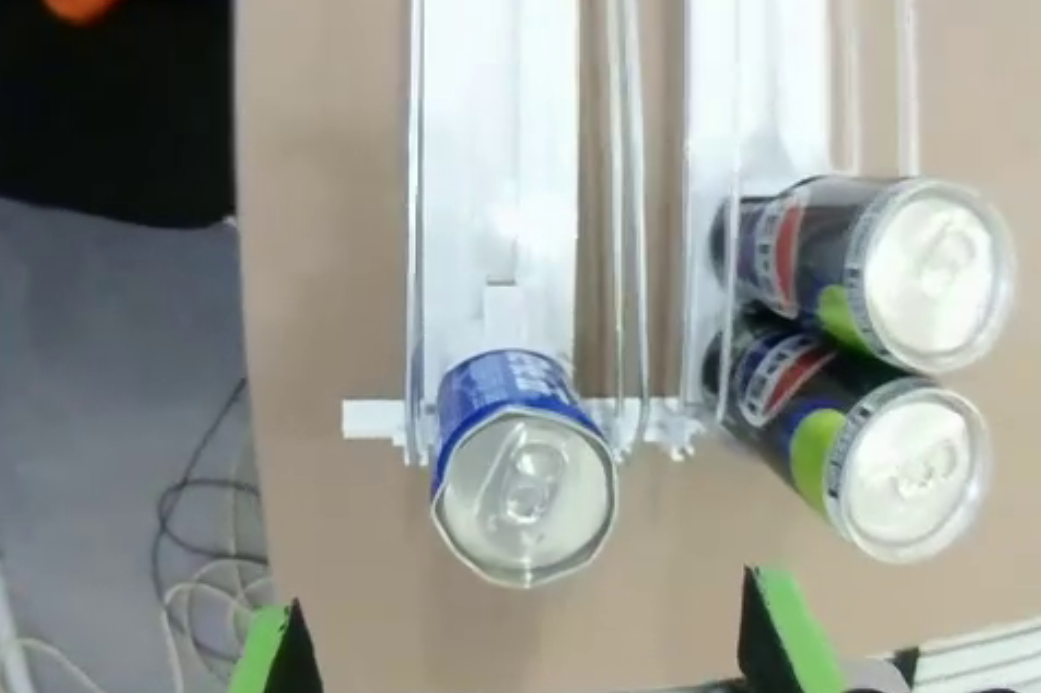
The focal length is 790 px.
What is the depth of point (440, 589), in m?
0.371
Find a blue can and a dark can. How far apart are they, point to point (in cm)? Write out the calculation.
Blue can: at (525, 468), depth ≈ 20.9 cm
Dark can: at (891, 265), depth ≈ 20.0 cm
Offset in the image plane ≈ 11.6 cm
Depth offset = 20.9 − 20.0 = 0.9 cm
Straight-line distance = √(offset in the image plane² + depth offset²) = √(11.6² + 0.9²) = 11.6 cm
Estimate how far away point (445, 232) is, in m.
0.329
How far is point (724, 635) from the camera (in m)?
0.387
